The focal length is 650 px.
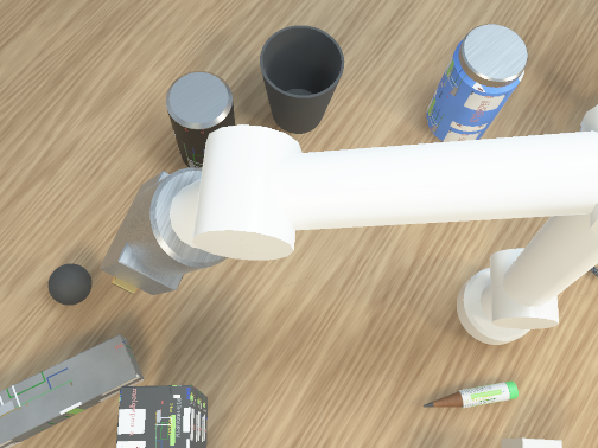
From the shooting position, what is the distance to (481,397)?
2.169 ft

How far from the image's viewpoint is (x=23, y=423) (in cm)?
61.4

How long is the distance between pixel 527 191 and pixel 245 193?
15.3 cm

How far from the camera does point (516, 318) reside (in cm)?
58.9

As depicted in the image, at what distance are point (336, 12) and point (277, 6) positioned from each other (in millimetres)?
77

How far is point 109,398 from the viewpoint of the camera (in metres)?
0.662

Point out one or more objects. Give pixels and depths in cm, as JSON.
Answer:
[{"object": "ball", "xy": [70, 285], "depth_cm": 65.5}, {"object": "jar", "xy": [477, 83], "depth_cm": 64.6}, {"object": "can", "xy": [198, 112], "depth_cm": 63.3}, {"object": "cup", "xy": [300, 72], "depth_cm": 75.4}]

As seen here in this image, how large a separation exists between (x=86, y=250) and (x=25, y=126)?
0.565ft

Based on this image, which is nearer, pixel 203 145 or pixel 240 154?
pixel 240 154

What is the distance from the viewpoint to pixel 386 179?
0.355 meters

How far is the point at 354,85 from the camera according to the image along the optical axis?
0.790 meters

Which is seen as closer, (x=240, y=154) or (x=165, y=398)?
(x=240, y=154)

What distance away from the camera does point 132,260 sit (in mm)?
477

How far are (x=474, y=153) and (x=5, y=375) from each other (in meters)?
0.537

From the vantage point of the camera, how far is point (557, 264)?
46.8 centimetres

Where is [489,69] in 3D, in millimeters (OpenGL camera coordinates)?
(188, 153, -633)

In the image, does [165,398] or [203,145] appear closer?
[165,398]

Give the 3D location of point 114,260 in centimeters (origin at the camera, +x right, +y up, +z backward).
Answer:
(-13.6, -2.7, -48.1)
